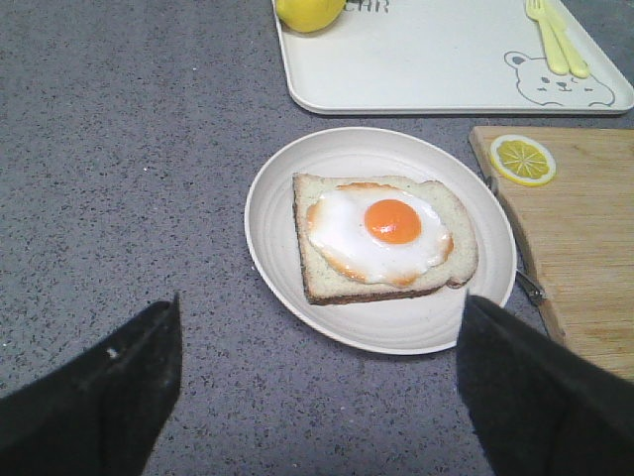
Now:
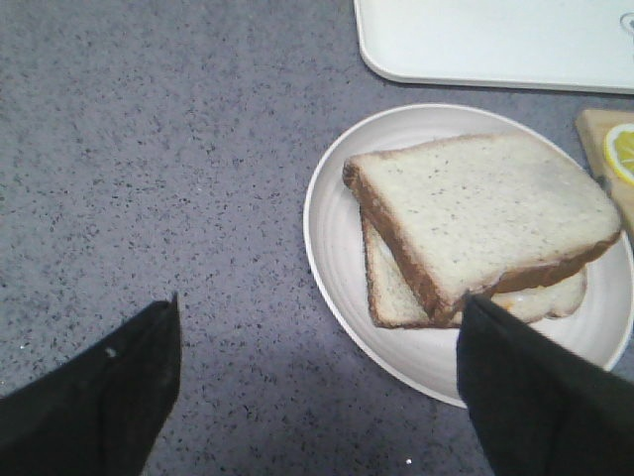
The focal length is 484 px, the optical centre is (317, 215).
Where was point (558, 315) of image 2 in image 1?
[456, 282]
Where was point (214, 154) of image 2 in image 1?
[167, 179]
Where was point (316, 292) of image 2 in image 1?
[260, 282]
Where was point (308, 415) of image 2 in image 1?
[257, 379]
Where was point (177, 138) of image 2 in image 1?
[134, 168]
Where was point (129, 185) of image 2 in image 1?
[93, 209]
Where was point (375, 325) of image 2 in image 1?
[310, 303]
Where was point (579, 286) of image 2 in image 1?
[472, 258]
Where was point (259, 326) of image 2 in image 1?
[211, 313]
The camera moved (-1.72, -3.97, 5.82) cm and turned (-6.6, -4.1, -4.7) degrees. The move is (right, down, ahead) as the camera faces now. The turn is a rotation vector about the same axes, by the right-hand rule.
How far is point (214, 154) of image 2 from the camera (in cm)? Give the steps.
Same point in image 1: (167, 179)
Lens distortion: small
Corrected for the turn = (167, 179) rotated by (6.6, 4.1, 4.7) degrees = (208, 113)
Disparity in y = 113 − 154 = -41 px
Pixels from centre = 113 − 215 = -102 px
Depth = (focal length × move down − pixels from centre × move ahead) ÷ disparity = (484 × (-3.97) − (-102) × 5.82) ÷ (-41) = (-1921.48 − (-593.64)) ÷ (-41) = -1327.84 ÷ (-41) = 32.4 cm
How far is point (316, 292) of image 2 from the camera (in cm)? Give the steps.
Same point in image 1: (260, 282)
Lens distortion: small
Corrected for the turn = (260, 282) rotated by (6.6, 4.1, 4.7) degrees = (292, 222)
Disparity in y = 222 − 292 = -70 px
Pixels from centre = 222 − 215 = 7 px
Depth = (focal length × move down − pixels from centre × move ahead) ÷ disparity = (484 × (-3.97) − 7 × 5.82) ÷ (-70) = (-1921.48 − 40.74) ÷ (-70) = -1962.22 ÷ (-70) = 28.0 cm
